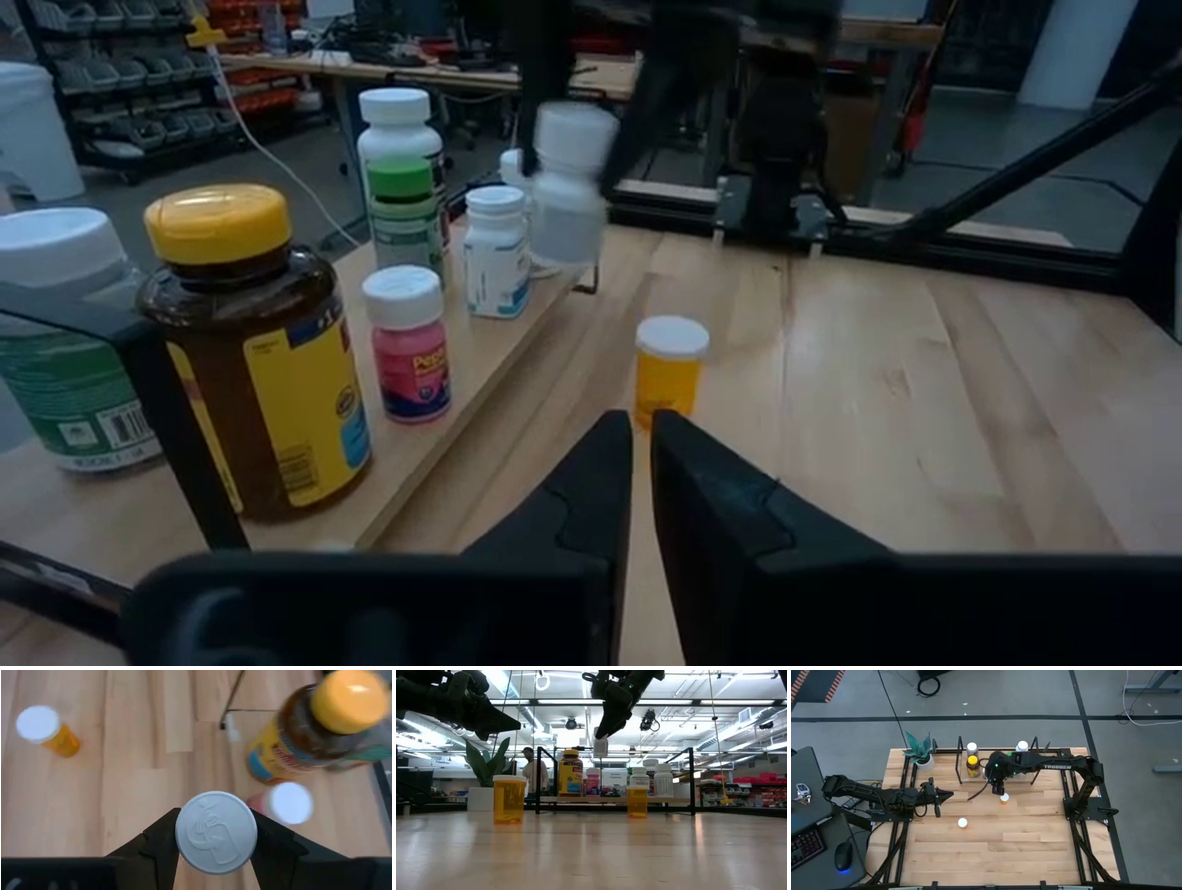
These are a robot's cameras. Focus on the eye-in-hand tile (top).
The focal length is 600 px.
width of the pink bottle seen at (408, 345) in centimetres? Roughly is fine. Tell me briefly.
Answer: Probably around 4cm.
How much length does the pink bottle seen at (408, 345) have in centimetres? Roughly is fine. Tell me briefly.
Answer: It's 8cm long.
